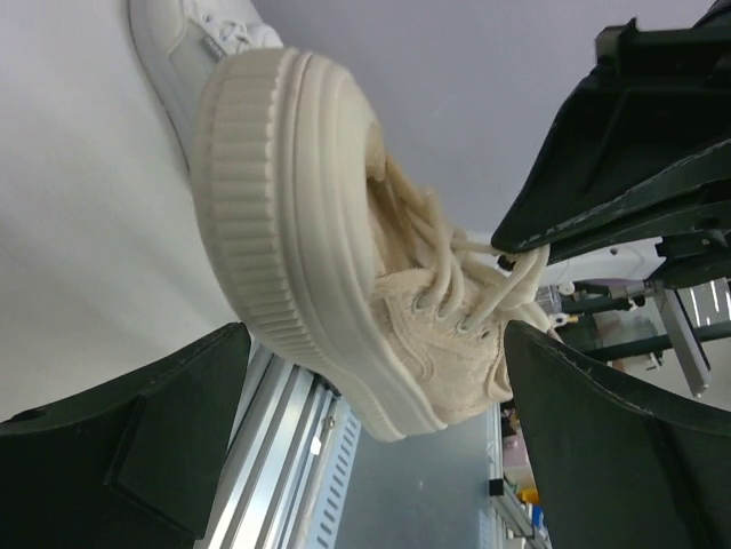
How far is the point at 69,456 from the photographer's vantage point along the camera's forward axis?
64 mm

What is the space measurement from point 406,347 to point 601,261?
1.087ft

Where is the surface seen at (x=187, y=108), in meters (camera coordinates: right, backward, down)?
(-0.151, -0.364, -0.137)

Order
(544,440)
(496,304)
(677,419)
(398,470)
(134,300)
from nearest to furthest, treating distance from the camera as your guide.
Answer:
(677,419) → (544,440) → (496,304) → (134,300) → (398,470)

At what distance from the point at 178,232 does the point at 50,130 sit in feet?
0.340

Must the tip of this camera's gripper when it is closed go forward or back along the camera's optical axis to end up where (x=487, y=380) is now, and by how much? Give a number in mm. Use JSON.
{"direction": "forward", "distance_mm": 37}

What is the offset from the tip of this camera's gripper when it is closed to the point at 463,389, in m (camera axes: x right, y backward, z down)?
(0.036, -0.029, 0.026)

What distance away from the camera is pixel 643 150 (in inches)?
6.92

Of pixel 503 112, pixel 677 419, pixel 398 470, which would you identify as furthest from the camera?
pixel 503 112

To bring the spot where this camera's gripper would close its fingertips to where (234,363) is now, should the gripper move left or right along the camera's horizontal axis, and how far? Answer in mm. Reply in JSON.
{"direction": "left", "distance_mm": 43}

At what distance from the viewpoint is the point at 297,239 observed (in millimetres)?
123

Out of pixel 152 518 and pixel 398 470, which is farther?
pixel 398 470

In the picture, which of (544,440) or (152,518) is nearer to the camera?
(152,518)

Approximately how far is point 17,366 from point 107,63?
0.764 ft

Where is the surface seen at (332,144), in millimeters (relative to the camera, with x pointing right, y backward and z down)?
(-10, -121, -35)

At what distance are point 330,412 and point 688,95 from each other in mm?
381

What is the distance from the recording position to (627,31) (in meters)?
0.183

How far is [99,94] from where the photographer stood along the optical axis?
319mm

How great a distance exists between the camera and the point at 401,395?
0.162m

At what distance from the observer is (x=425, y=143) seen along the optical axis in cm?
70.2

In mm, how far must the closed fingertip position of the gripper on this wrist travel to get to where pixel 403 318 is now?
13

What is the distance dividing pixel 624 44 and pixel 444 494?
1.956 ft

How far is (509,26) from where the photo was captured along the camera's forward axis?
1.918 feet

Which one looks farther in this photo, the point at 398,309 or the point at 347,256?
the point at 398,309

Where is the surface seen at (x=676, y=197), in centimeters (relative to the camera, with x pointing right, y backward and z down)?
(12.0, -17.4, -3.1)

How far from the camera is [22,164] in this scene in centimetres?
25.8

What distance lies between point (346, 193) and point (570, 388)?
0.074 meters
